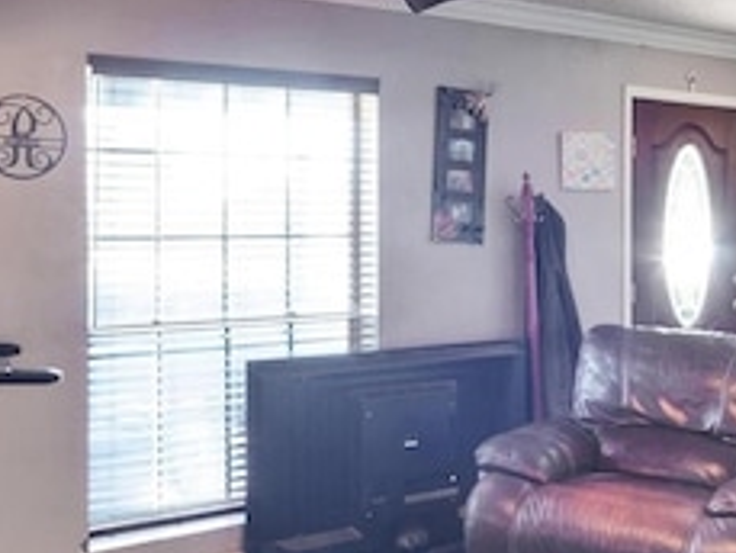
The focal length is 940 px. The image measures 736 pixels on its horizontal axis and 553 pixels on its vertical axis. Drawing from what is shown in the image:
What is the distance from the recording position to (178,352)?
11.9ft

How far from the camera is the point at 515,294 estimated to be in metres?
4.39

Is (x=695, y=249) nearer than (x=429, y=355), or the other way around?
(x=429, y=355)

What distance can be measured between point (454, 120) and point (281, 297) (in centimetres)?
111

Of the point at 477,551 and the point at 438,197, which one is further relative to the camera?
the point at 438,197

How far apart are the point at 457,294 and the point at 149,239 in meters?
1.42

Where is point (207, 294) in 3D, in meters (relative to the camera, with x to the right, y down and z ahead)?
(-0.62, 0.06, 3.69)

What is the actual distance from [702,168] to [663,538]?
113 inches

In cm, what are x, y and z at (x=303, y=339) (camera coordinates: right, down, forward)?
(-26, 25, 392)

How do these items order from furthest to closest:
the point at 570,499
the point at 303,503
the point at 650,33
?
the point at 650,33, the point at 303,503, the point at 570,499

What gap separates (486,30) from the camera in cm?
425

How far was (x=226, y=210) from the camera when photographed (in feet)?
12.2

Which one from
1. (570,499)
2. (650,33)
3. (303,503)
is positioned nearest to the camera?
(570,499)

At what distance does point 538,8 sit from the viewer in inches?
168

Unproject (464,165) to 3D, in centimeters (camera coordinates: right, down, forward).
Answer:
(44, -51, 419)

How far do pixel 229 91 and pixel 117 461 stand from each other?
1.45m

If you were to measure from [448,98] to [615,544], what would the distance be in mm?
2068

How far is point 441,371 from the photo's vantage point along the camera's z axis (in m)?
4.04

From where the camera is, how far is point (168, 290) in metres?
3.61

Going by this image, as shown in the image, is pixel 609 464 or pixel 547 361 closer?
pixel 609 464

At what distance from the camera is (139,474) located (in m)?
3.60

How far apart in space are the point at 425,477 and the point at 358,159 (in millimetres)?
1362

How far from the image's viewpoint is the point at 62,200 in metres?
3.31
